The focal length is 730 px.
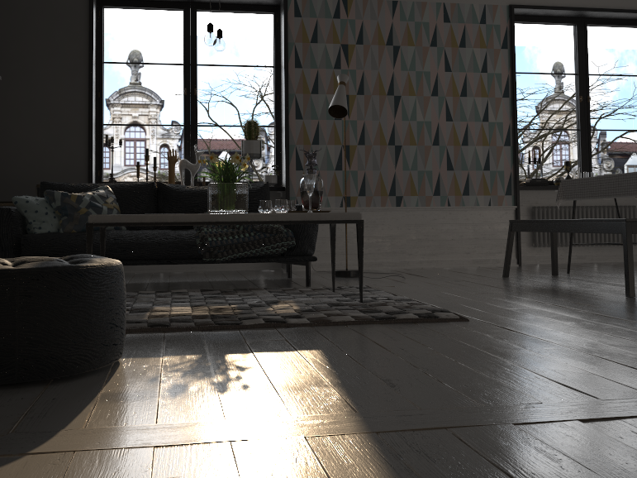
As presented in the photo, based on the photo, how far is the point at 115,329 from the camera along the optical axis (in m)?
2.31

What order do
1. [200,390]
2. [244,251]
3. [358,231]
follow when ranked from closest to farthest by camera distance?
[200,390], [358,231], [244,251]

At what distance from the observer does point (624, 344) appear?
8.98 feet

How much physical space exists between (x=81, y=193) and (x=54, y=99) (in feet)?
5.42

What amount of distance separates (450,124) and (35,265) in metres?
5.61

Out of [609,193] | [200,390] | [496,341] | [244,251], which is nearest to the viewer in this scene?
[200,390]

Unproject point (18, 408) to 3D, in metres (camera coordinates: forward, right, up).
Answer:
(1.85, -0.75, -0.42)

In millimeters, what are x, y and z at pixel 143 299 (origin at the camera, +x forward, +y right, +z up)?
(4272, -1020, -351)

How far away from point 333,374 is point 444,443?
28.5 inches

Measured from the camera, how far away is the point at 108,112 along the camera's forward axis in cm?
3626

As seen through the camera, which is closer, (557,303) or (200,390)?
(200,390)

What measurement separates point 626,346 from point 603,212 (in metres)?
5.45

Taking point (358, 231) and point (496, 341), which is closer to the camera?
point (496, 341)

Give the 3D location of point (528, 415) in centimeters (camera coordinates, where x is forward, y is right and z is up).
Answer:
(175, 49, -41)

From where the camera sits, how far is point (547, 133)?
1091 centimetres

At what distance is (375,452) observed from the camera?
1.48 meters

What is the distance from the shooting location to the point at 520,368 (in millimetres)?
2304

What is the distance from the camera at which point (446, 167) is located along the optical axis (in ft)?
23.6

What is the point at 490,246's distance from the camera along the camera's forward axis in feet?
23.9

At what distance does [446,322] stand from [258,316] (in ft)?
2.82

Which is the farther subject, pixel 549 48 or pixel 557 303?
pixel 549 48

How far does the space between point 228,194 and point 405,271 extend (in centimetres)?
291

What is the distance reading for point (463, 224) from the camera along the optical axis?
7216mm
